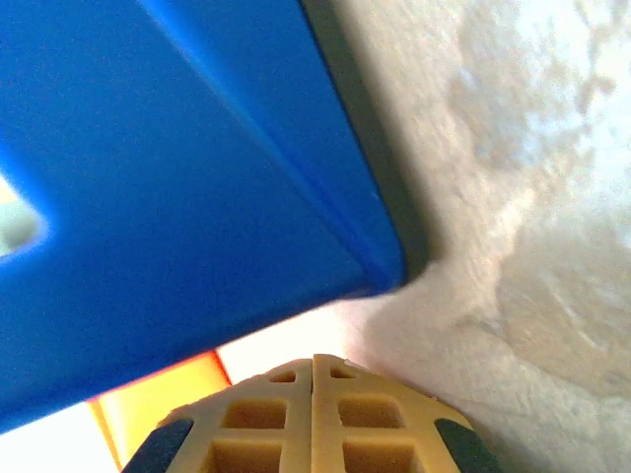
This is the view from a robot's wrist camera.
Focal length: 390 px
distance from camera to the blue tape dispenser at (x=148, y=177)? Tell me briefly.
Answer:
42 millimeters, roughly.
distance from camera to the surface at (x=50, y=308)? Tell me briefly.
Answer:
38 millimeters, roughly.
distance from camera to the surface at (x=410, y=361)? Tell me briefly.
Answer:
72 millimeters, roughly.
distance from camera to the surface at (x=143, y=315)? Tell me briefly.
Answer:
41 millimeters, roughly.
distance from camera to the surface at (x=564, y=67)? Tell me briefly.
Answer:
36 millimeters, roughly.
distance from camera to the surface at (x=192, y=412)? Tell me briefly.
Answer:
66 millimeters, roughly.
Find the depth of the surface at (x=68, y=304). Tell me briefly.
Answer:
39 millimeters from the camera.
